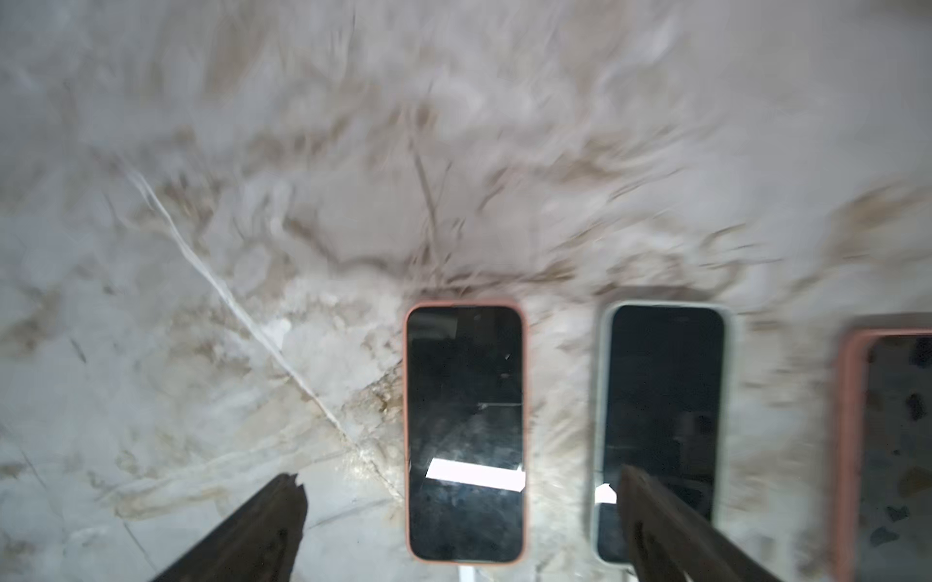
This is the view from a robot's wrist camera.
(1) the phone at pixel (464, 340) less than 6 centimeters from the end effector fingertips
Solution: No
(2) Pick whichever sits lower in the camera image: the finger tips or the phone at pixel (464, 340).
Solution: The finger tips
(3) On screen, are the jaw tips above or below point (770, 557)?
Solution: Above
